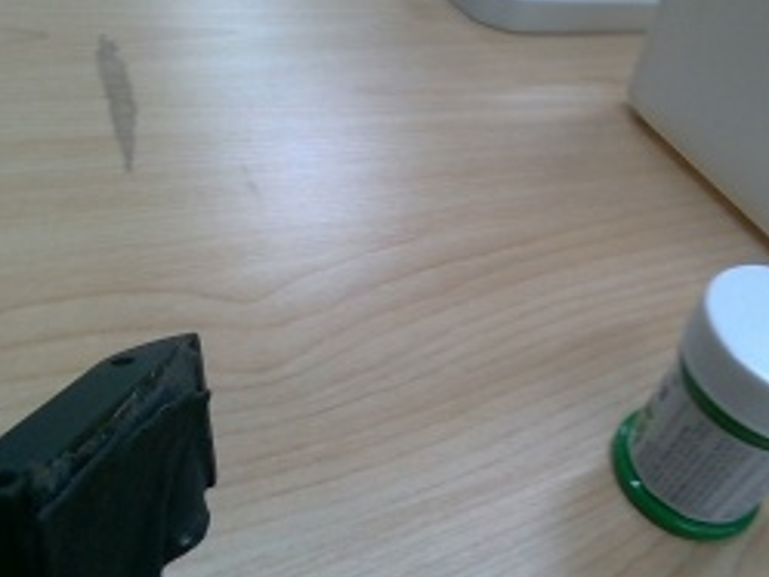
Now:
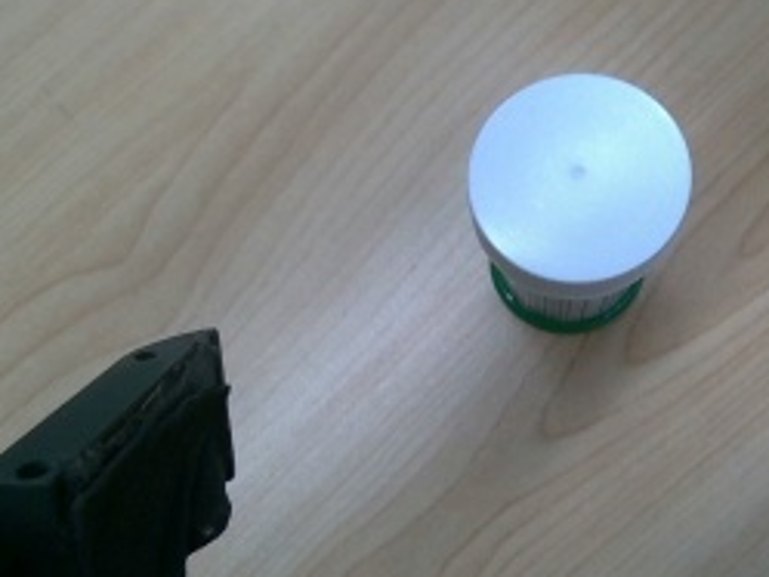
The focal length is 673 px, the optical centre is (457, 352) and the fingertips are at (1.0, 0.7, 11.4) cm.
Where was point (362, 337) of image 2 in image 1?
[469, 460]
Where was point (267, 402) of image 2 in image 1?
[343, 479]
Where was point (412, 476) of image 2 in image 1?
out of view
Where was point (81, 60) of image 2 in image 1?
[288, 166]
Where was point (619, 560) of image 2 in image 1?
out of view
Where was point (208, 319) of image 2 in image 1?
[311, 382]
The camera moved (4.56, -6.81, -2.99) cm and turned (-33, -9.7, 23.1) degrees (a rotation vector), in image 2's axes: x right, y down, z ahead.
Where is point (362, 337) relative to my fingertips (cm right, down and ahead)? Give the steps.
Same point in image 1: (469, 460)
Lens distortion: small
Without the rotation = (469, 460) rotated by (33, 9.7, -23.1) degrees = (552, 22)
Shift in y = 22 − 337 = -315 px
Pixels from centre = 22 − 352 = -330 px
Depth = (focal length × move down − pixels from centre × move ahead) / shift = (673 × (-6.81) − (-330) × (-2.99)) / (-315) = (-4583.13 − 986.7) / (-315) = -5569.83 / (-315) = 17.7 cm
Right of the camera = (x − centre x) × depth / focal length = (362 − 457) × 17.7 / 673 = -2.5 cm
Down from the camera = (y − centre y) × depth / focal length = (337 − 352) × 17.7 / 673 = -0.4 cm
From the fingertips = (right, down, depth) − fingertips = (-2.5, -0.4, 17.7) − (1.0, 0.7, 11.4) = (-3.5, -1.1, 6.3) cm
Between the fingers? no
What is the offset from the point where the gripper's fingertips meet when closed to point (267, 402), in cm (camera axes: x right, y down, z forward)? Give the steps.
Same point in image 1: (343, 479)
Lens distortion: small
Without the rotation = (343, 479) rotated by (33, 9.7, -23.1) degrees = (435, 100)
Shift in y = 100 − 402 = -302 px
Pixels from centre = 100 − 352 = -252 px
Depth = (focal length × move down − pixels from centre × move ahead) / shift = (673 × (-6.81) − (-252) × (-2.99)) / (-302) = (-4583.13 − 753.48) / (-302) = -5336.61 / (-302) = 17.7 cm
Right of the camera = (x − centre x) × depth / focal length = (267 − 457) × 17.7 / 673 = -5.0 cm
Down from the camera = (y − centre y) × depth / focal length = (402 − 352) × 17.7 / 673 = 1.3 cm
From the fingertips = (right, down, depth) − fingertips = (-5.0, 1.3, 17.7) − (1.0, 0.7, 11.4) = (-6.0, 0.6, 6.3) cm
Between the fingers? no
